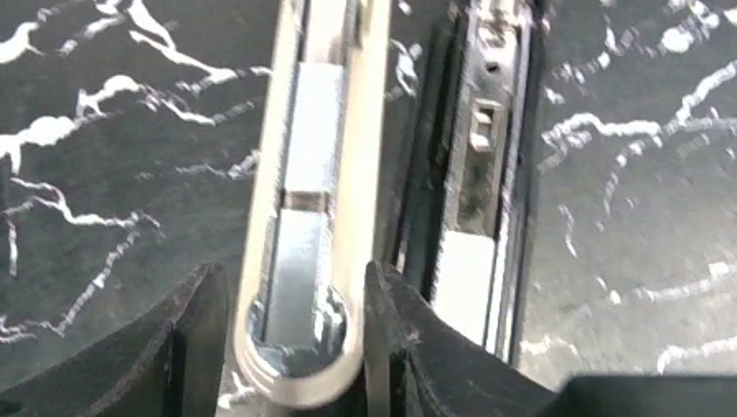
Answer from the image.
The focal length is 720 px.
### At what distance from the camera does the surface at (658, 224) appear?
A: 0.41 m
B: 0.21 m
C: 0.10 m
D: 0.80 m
B

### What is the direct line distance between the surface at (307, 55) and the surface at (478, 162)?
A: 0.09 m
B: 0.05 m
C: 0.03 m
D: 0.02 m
B

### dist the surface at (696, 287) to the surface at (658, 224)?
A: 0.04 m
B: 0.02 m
B

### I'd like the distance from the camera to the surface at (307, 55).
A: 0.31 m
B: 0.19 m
B

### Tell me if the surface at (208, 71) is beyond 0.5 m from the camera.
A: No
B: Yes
A

